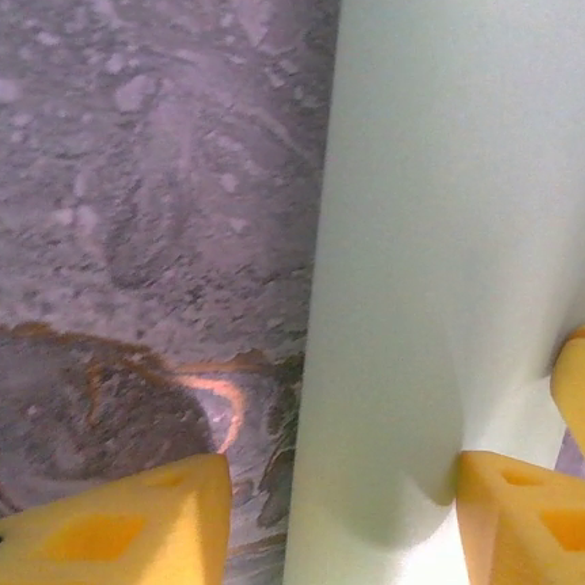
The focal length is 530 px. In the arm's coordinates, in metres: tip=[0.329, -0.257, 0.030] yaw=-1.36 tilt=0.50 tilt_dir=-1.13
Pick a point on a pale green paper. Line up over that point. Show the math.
Pale green paper: pixel (500, 78)
Going straight down, the gripper lands at: (328, 465)
Gap right in the image ≈ 0.033 m
Gap up in the image ≈ 0.067 m
Image right, in the arm's axes = (cos(yaw), sin(yaw)) = (cos(-1.36), sin(-1.36)) = (0.209, -0.978)
Image up, in the arm's axes = (-sin(yaw), cos(yaw)) = (0.978, 0.209)
Move = gap right × image right + gap up × image up = 0.033 × (0.209, -0.978) + 0.067 × (0.978, 0.209) = (0.072, -0.018) m
Target = tip + move = (0.329, -0.257) + (0.072, -0.018) = (0.401, -0.275) m
Length of the move = √(0.072² + (-0.018)²) = 0.074 m
Lined up before moving (within 0.02 m)? 0.074 ≥ 0.02, so no
